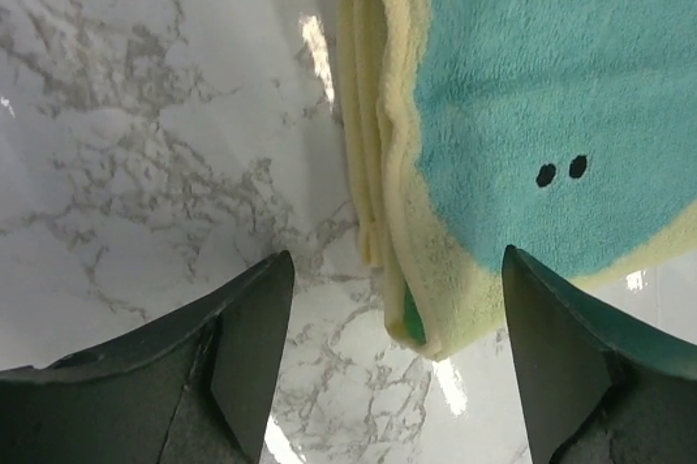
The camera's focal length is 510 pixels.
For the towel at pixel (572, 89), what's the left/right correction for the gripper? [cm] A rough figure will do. Approximately 5 centimetres to the right.
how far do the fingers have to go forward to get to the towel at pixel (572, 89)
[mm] Roughly 41 millimetres ahead of the tips.
